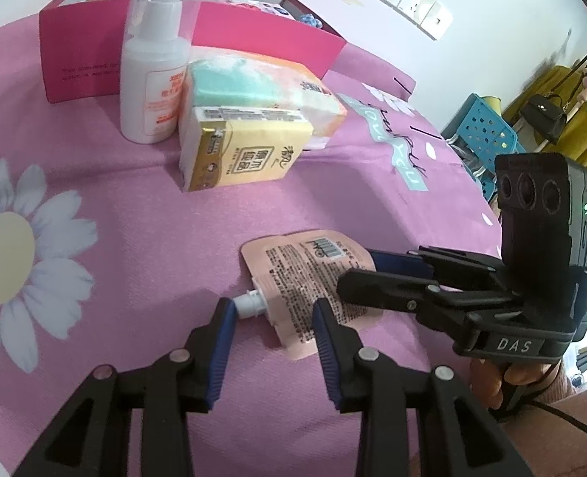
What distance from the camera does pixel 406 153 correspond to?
0.316m

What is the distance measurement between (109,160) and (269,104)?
0.112 m

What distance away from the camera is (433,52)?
0.448m

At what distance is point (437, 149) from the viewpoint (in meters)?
0.393

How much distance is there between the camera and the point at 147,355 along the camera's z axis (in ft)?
0.322

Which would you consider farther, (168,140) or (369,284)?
(168,140)

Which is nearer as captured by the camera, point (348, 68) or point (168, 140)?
point (168, 140)

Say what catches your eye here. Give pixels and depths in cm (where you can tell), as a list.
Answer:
- pink cloth (114, 229): 12.0 cm
- bottle (153, 80): 11.7 cm
- pouch (306, 280): 13.9 cm
- red box (80, 59)

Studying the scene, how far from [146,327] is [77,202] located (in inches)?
3.42

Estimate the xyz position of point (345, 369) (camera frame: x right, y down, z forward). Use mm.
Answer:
(17, 41, 74)

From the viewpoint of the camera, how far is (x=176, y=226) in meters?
0.138

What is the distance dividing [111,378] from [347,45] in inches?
21.60

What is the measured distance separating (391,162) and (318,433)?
0.918 feet

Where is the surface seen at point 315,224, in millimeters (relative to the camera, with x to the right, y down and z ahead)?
(15, -10, 184)

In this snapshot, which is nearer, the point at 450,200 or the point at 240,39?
the point at 240,39

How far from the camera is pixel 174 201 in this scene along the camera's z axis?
0.145m

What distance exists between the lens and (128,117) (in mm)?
135

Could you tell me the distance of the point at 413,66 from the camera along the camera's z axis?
484mm
